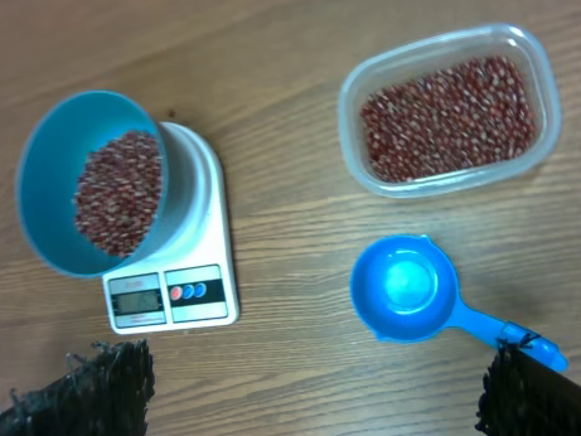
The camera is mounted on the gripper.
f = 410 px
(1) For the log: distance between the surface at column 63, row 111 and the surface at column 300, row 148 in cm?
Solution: Best guess: 22.4 cm.
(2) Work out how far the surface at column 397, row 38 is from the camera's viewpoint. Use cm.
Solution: It's roughly 38.9 cm from the lens.
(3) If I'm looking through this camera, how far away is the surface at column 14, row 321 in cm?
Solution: I'd estimate 53.6 cm.
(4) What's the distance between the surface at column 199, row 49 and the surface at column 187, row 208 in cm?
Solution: About 19.3 cm.
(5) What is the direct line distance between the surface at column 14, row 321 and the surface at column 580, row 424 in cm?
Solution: Somewhere around 62.2 cm.
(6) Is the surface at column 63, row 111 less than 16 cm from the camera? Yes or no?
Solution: No
